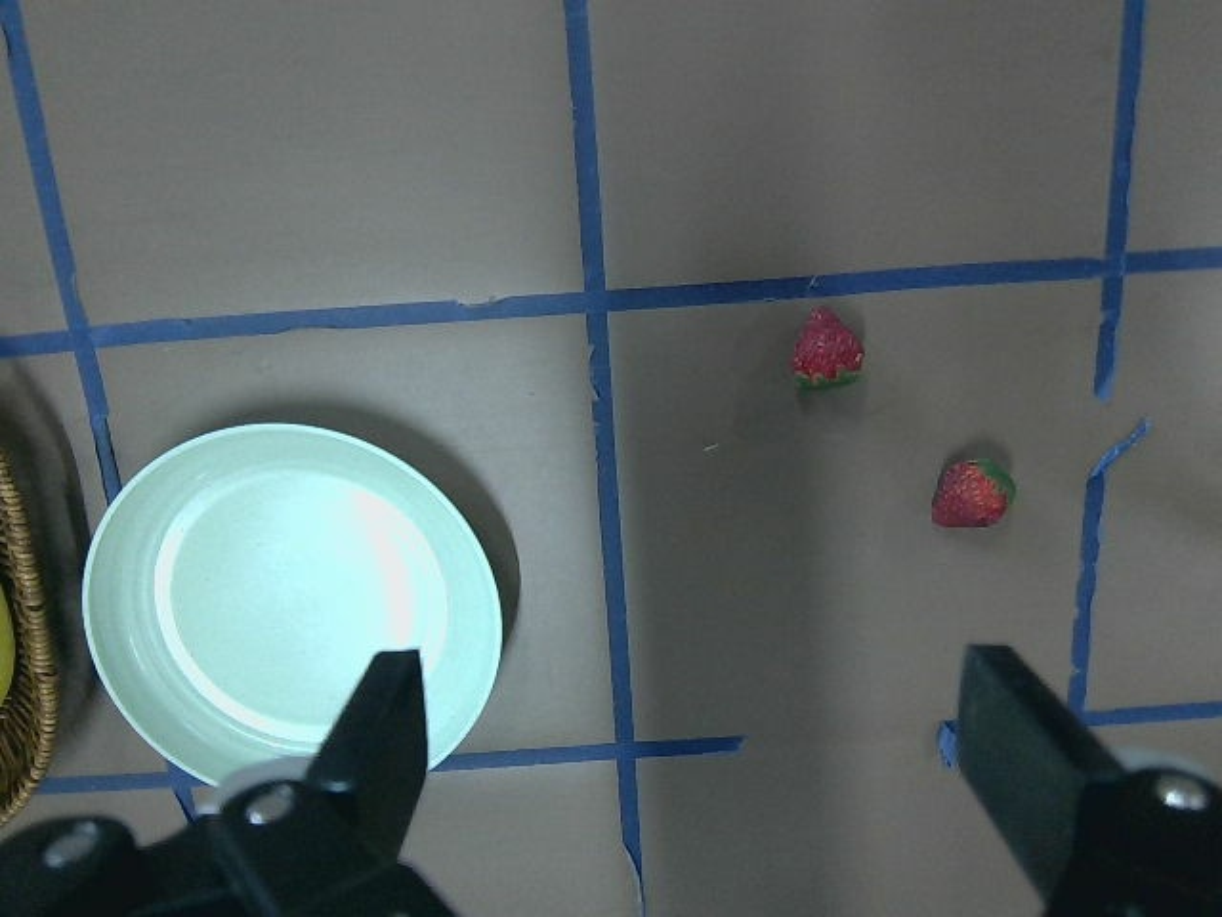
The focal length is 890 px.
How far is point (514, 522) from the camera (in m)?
0.43
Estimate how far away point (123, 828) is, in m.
0.10
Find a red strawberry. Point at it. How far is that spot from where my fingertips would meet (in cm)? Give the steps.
Where the fingertips would meet: at (690, 672), depth ≈ 15.9 cm
Red strawberry: at (974, 495), depth ≈ 40.6 cm
Ahead = object depth - fingertip depth = 40.6 - 15.9 = 24.7 cm
Right of the fingertips ≈ 14.7 cm
Down from the fingertips ≈ -2.0 cm
Distance = √(ahead² + right² + down²) = √(24.7² + 14.7² + (-2.0)²) = 28.8 cm
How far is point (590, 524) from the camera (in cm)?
43.6
